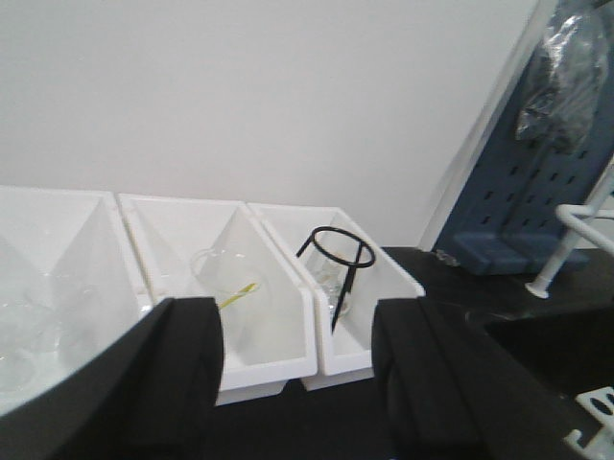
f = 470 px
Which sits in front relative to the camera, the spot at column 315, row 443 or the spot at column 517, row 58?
The closer one is the spot at column 315, row 443.
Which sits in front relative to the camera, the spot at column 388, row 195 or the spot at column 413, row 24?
The closer one is the spot at column 413, row 24.
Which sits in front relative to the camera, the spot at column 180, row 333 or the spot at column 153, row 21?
The closer one is the spot at column 180, row 333.
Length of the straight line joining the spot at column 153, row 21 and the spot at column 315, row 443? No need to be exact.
It comes to 45cm.
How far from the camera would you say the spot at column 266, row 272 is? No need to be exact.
Maybe 50cm.
